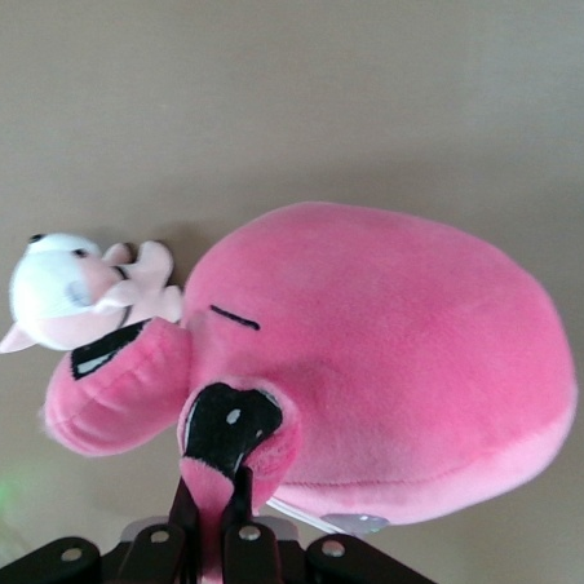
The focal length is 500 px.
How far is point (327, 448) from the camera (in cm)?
18.4
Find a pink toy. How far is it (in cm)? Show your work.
Position in the image: (359, 354)
Edge pixels: (67, 446), (553, 307)
Size in pixels = sqrt((553 - 67)^2 + (446 - 307)^2) = 505 px
Physical size: about 21.5 cm
Depth = focal length * physical size / size in pixels = 500 * 21.5 / 505 = 21.3 cm
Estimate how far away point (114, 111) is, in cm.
53.3
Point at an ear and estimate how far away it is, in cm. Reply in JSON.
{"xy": [16, 341], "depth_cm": 49.2}
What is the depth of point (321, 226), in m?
0.23
